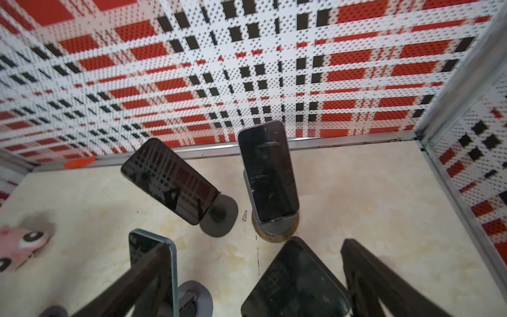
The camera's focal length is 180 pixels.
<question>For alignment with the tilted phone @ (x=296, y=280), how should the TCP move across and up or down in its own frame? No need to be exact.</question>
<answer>4 cm to the right and 10 cm down</answer>
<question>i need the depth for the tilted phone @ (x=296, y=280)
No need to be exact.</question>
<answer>18 cm</answer>
